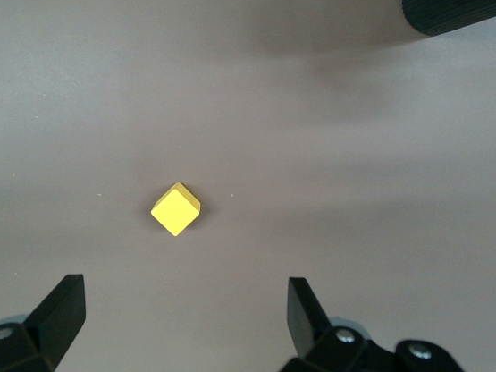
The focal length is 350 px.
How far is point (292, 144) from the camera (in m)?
0.507
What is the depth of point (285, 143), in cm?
50.7
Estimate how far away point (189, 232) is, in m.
0.528
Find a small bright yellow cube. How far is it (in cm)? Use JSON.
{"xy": [177, 207], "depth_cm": 46.3}
